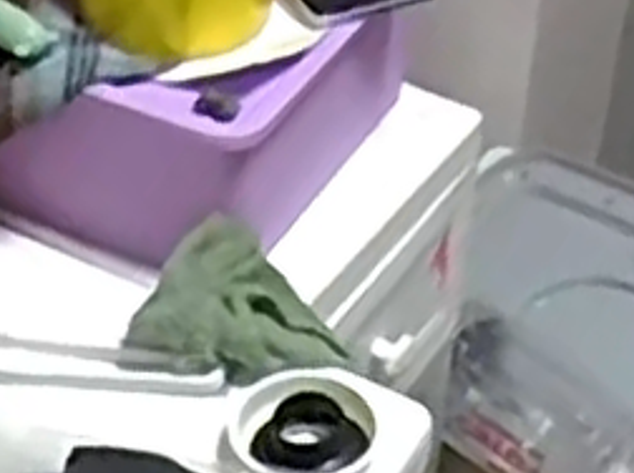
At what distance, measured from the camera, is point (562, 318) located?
1.203 metres

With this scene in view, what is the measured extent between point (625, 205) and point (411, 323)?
37.0 centimetres

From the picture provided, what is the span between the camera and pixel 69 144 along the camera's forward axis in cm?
75.3

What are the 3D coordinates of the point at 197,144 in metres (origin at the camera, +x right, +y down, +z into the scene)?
(-0.057, -0.044, 0.722)

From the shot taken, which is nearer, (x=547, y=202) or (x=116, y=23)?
(x=116, y=23)

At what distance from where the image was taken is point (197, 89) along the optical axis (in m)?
0.733

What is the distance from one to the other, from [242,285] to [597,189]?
24.16 inches

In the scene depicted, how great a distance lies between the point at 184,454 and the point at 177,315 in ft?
0.234

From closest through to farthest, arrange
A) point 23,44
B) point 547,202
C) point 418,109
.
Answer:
point 23,44, point 418,109, point 547,202

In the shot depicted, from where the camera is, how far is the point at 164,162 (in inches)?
29.16

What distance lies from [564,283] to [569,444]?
187 mm

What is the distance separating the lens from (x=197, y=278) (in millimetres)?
725

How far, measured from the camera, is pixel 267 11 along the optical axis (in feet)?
2.550

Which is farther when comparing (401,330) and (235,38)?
(401,330)

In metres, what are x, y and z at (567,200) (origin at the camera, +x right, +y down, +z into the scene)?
(0.218, -0.032, 1.290)

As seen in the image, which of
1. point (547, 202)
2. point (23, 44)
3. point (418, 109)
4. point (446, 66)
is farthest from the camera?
point (446, 66)

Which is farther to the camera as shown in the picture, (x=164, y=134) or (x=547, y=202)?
(x=547, y=202)

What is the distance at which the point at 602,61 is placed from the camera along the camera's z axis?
4.957ft

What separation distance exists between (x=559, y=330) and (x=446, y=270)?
286 millimetres

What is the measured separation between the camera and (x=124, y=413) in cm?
71.2

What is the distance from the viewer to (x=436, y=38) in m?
1.578

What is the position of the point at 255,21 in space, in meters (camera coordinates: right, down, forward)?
(-0.031, -0.110, 0.770)

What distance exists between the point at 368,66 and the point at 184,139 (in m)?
0.151
